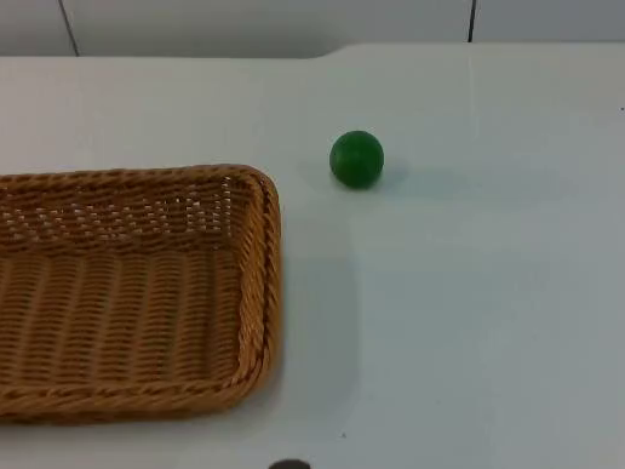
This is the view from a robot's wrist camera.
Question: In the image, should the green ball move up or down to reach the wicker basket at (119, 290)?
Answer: Down

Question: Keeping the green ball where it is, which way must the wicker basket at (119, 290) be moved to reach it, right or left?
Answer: Right

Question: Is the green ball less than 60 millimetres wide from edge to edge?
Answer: Yes

